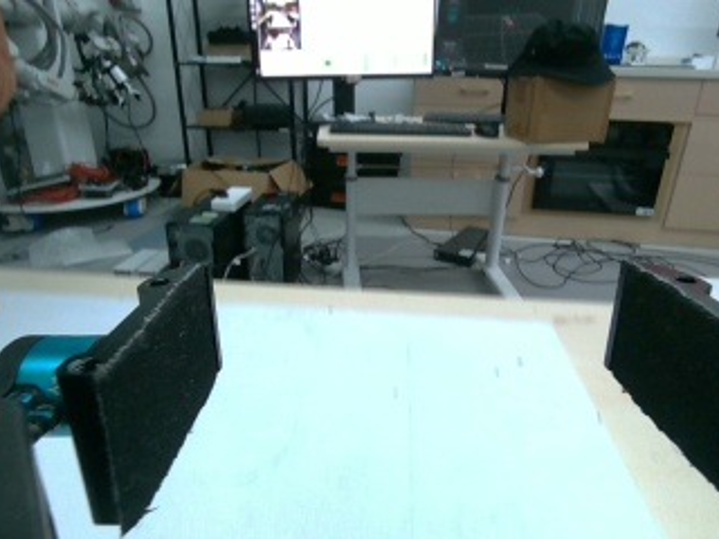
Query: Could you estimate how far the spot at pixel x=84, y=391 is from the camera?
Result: 0.063m
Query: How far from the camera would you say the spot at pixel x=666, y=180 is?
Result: 2.342m
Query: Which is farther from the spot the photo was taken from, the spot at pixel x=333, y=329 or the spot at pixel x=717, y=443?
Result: The spot at pixel x=333, y=329
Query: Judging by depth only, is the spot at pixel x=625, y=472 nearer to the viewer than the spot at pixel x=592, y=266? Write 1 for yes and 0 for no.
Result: 1
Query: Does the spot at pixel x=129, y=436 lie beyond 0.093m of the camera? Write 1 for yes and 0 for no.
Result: 0
